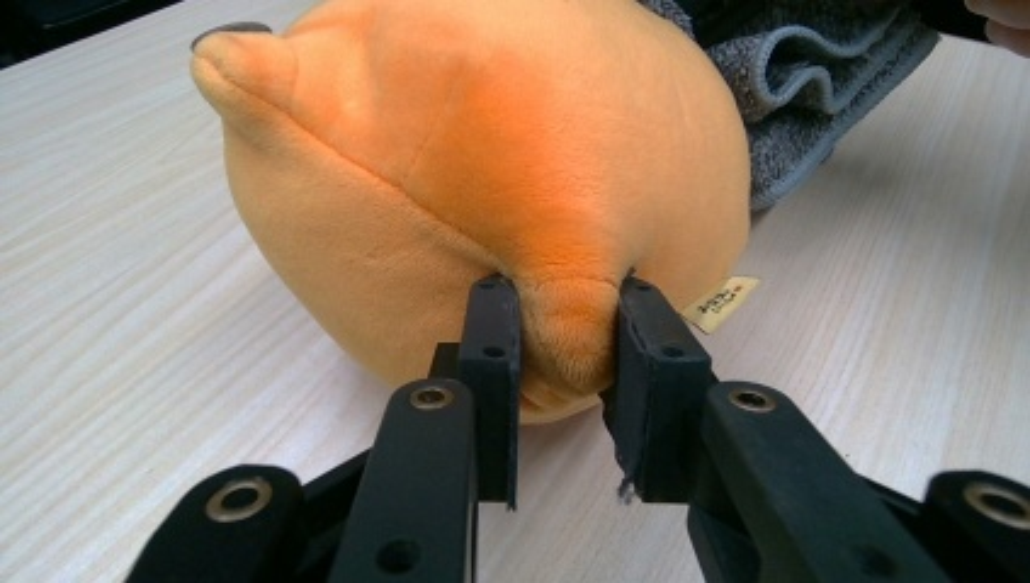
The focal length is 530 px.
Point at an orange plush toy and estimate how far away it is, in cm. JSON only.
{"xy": [470, 139], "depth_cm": 10.8}
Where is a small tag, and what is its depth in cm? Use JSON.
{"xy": [710, 312], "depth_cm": 18.7}
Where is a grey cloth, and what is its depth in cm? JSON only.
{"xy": [812, 61], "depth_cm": 18.1}
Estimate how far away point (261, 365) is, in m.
0.178
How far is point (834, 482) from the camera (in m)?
0.055
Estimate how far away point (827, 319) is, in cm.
18.5
